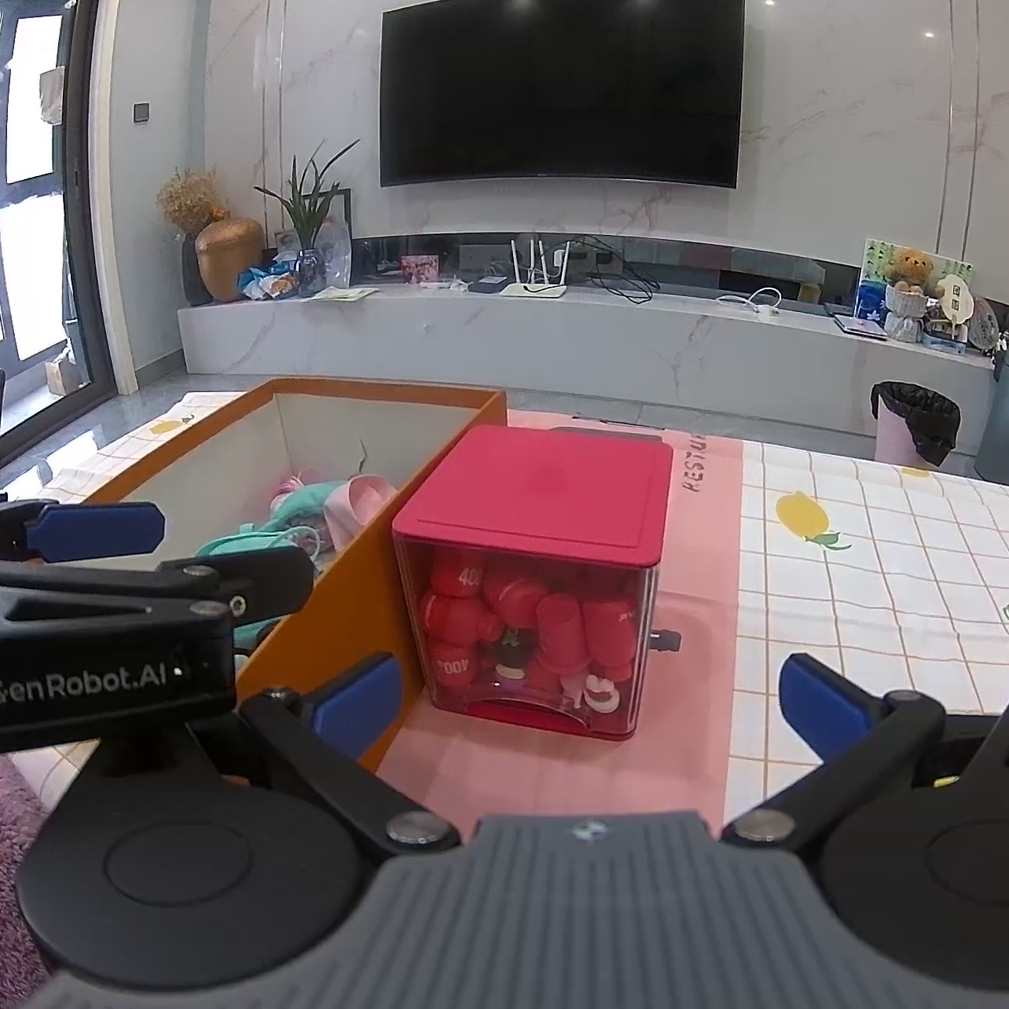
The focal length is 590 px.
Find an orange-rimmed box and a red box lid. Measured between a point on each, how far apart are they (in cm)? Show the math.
Orange-rimmed box: at (215, 475), depth ~ 37.7 cm
Red box lid: at (582, 496), depth ~ 27.7 cm
Gap in the image plane ~ 27.8 cm
Depth gap = 37.7 - 27.7 = 10.0 cm
Straight-line distance = sqrt(gap in the image plane**2 + depth gap**2) = sqrt(27.8**2 + 10.0**2) = 29.5 cm
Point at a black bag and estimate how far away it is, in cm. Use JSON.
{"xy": [931, 414], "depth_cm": 126.7}
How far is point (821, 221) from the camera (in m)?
1.614
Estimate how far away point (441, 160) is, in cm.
165.4
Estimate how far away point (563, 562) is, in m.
0.255
